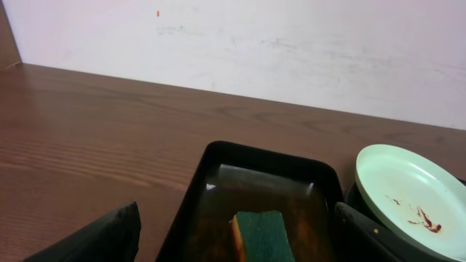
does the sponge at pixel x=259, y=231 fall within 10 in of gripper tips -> yes
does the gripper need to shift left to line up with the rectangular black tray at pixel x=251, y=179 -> no
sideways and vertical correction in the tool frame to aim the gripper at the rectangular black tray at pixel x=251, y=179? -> 1 in right; 6 in down
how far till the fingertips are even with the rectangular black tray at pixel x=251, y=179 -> 8 in
